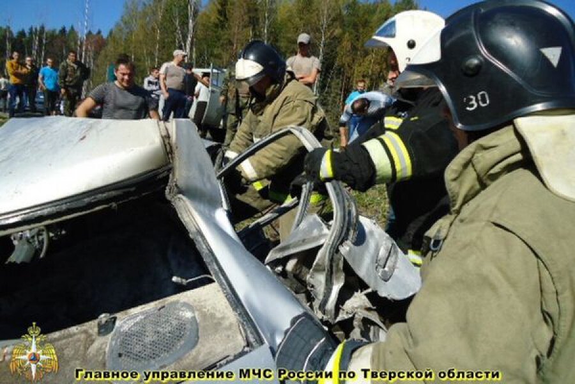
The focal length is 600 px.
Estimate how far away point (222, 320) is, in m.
1.912
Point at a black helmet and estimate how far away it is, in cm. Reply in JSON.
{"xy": [259, 63], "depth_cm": 304.9}
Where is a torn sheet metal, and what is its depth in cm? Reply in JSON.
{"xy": [226, 242], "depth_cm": 184.4}
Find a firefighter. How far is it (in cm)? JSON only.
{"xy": [399, 141], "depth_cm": 216.3}
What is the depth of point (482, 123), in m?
1.657
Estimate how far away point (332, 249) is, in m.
1.949
